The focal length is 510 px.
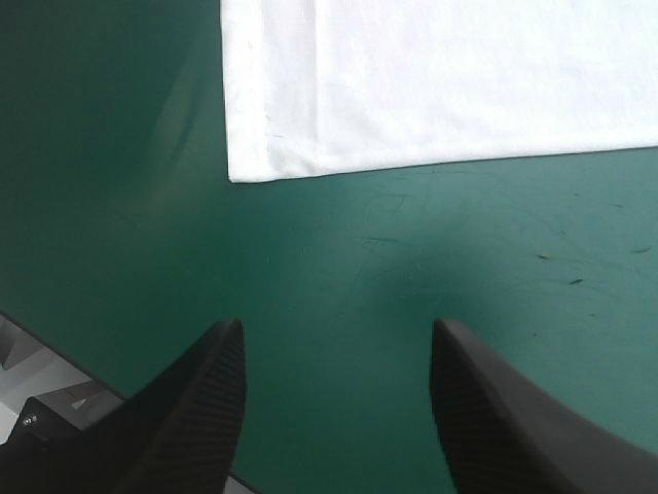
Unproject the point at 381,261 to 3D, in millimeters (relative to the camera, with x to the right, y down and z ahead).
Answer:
(29, 21, 270)

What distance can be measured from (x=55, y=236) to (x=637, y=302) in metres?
0.323

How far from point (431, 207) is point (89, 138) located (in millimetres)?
207

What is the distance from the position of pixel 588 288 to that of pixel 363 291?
0.362ft

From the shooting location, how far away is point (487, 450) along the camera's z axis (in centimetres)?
8.4

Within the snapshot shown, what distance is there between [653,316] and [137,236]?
0.275m

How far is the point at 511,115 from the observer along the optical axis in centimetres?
25.6

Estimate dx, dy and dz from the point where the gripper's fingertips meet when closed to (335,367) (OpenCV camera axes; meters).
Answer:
(0.003, 0.046, 0.151)

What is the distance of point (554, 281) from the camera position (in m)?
0.252

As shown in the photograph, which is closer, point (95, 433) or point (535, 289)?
point (95, 433)

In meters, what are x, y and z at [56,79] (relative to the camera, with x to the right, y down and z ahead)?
(-0.168, -0.088, 0.316)

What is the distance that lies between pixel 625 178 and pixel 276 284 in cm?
18.5

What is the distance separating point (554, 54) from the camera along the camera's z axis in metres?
0.253

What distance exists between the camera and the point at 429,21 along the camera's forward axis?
0.872 feet

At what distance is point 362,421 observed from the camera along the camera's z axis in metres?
0.270

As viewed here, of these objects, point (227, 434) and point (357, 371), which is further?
point (357, 371)

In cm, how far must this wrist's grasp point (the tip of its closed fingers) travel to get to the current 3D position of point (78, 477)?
6.8

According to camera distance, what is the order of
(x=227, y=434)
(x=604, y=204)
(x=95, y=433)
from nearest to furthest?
(x=95, y=433)
(x=227, y=434)
(x=604, y=204)

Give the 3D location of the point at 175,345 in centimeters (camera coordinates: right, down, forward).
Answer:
(-8.8, 7.1, 29.4)

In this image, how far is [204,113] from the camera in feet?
0.968

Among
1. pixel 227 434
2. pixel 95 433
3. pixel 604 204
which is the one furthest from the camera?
pixel 604 204

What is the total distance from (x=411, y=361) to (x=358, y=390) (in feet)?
0.107

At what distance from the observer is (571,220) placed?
252mm

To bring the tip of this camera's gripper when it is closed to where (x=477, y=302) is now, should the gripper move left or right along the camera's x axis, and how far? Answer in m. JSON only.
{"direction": "right", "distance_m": 0.075}

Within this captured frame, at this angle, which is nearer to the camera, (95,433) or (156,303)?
(95,433)

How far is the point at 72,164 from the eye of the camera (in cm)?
31.2

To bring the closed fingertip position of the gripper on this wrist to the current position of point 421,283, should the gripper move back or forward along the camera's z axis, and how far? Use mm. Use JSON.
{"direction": "forward", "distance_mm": 144}
